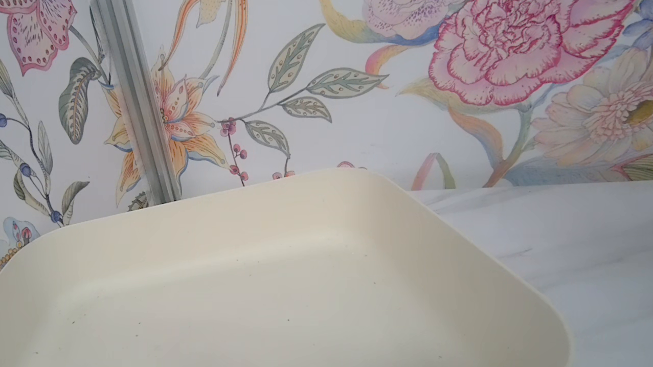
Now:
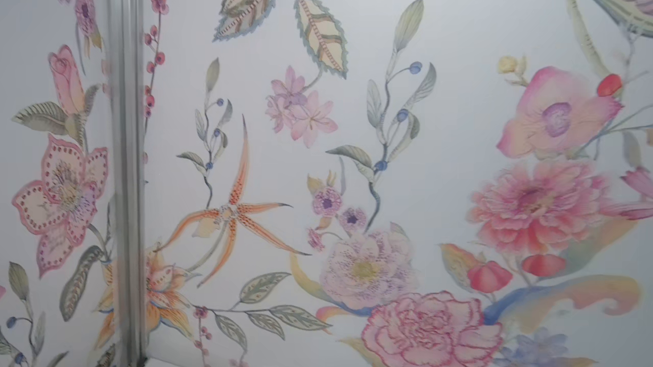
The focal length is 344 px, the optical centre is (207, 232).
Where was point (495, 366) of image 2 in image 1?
[629, 38]
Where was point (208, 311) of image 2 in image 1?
[236, 122]
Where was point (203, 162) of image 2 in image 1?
out of view
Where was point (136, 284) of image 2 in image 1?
[151, 120]
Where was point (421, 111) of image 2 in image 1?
out of view
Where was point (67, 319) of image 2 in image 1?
[75, 141]
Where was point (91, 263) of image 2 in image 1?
[88, 80]
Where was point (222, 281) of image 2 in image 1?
[243, 73]
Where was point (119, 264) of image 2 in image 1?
[124, 95]
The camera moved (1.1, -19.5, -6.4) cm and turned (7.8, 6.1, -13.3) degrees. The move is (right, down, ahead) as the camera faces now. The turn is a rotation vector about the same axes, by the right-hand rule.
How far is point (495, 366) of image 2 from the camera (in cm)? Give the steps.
Match in image 1: (629, 38)
Lens distortion: small, but non-square pixels can throw off triangulation
Depth by eye ≈ 44.4 cm
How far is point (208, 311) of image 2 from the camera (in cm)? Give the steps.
Match in image 1: (236, 122)
Lens distortion: small, but non-square pixels can throw off triangulation
Depth by eye ≈ 56.9 cm
